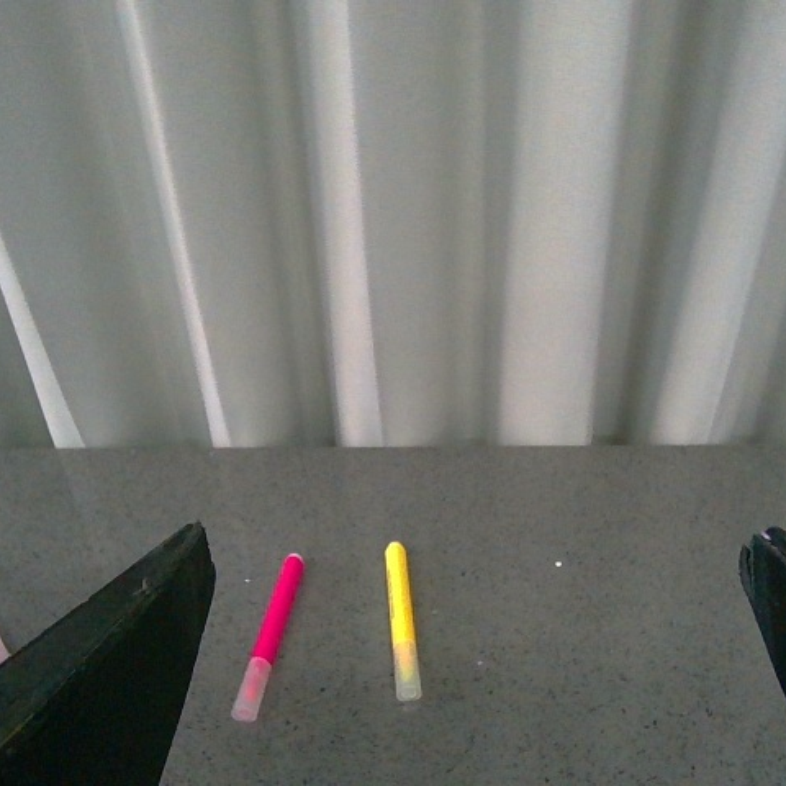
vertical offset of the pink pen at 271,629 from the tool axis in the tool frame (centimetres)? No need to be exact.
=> Down 28 centimetres
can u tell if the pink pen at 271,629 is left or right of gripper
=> Left
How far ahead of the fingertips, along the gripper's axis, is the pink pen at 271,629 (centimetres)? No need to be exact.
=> Around 23 centimetres
